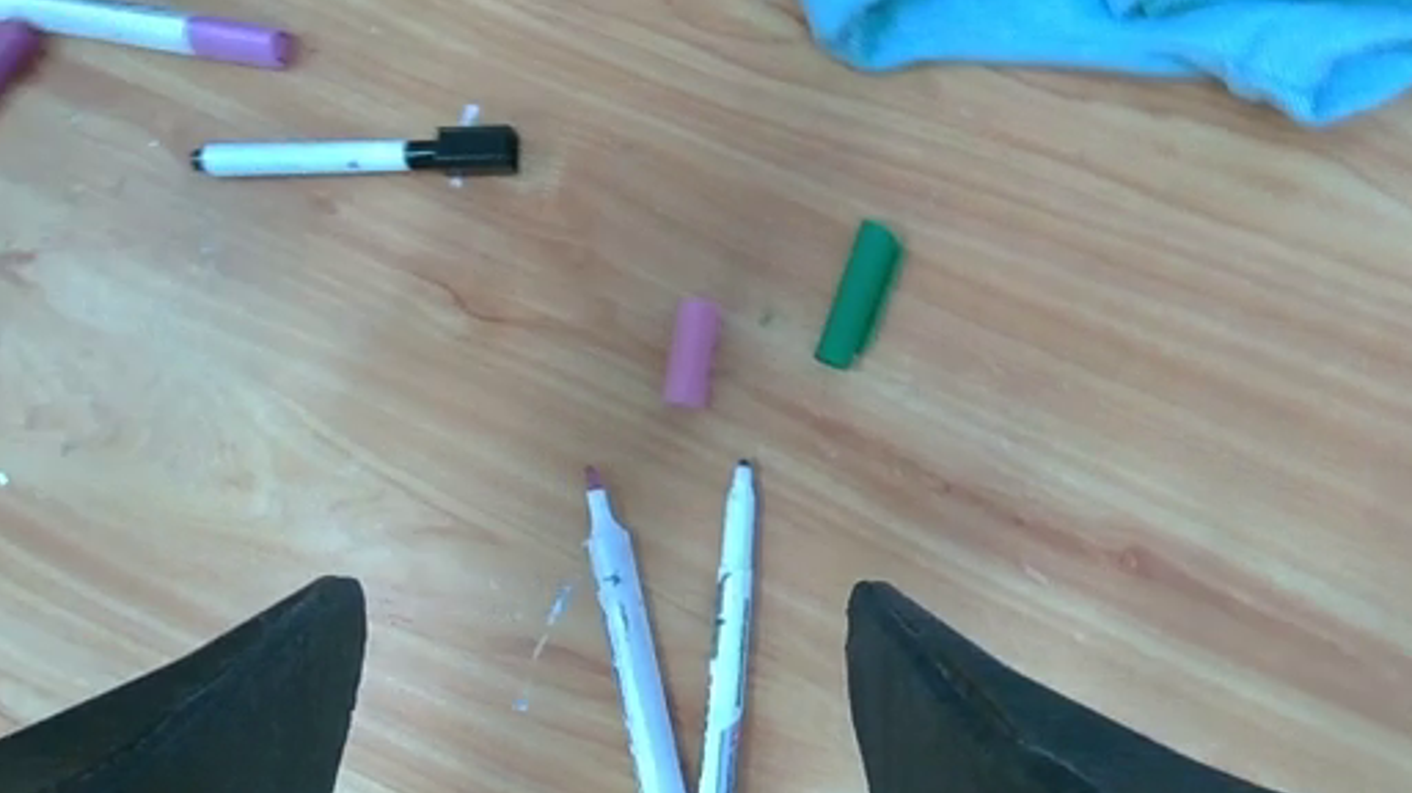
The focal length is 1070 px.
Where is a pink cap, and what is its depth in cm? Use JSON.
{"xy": [224, 39], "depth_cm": 33.0}
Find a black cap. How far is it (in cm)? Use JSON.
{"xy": [463, 150], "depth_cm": 31.6}
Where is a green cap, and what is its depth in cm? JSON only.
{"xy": [871, 265], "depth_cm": 30.1}
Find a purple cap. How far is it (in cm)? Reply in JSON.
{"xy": [9, 50], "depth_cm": 34.2}
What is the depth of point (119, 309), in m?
0.344
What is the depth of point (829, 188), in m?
0.313
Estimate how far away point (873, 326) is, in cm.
30.8
